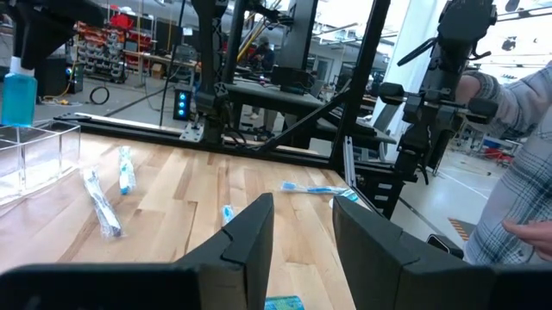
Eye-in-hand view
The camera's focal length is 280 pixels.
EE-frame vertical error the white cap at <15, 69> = Up by 4 centimeters.
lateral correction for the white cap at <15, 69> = Left by 35 centimeters.
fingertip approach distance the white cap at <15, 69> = 27 centimeters.
